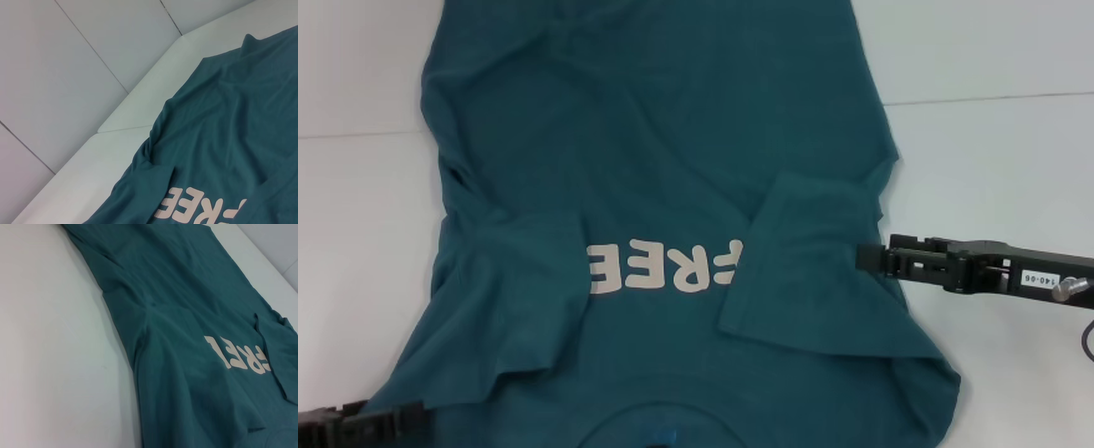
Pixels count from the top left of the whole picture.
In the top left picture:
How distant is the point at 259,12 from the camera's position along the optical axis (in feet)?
2.754

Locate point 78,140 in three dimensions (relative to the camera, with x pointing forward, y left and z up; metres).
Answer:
(0.942, 0.242, -0.092)

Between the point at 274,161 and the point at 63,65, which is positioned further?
the point at 63,65

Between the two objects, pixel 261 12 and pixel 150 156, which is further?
pixel 261 12

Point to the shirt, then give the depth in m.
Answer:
(232, 130), 0.450 m

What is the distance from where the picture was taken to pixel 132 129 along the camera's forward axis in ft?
2.431

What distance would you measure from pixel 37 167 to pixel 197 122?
21.78 inches

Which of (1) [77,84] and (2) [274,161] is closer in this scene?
(2) [274,161]

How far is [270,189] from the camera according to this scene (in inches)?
12.70

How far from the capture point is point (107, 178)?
61.3 centimetres

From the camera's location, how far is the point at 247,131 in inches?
17.25

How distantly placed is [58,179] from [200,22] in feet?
2.576

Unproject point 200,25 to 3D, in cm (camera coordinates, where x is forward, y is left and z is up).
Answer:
(113.8, -19.7, 35.3)

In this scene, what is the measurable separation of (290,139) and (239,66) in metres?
0.278

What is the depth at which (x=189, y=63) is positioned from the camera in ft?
2.873

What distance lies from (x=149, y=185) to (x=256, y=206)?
7.85 inches

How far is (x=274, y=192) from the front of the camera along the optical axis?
0.317 meters

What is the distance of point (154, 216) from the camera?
1.379ft
